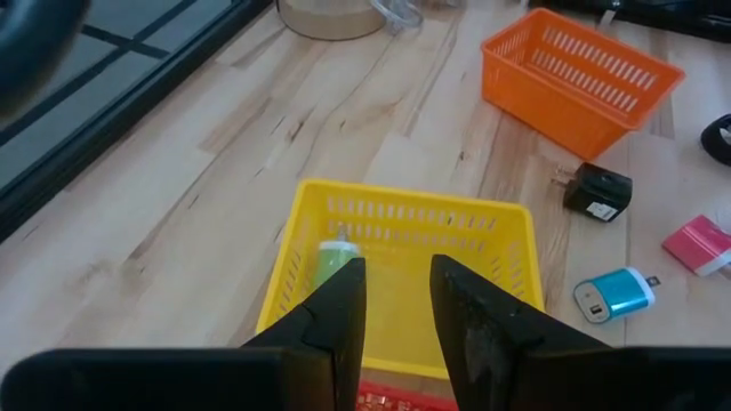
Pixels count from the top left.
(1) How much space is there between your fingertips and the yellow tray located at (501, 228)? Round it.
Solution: 6 inches
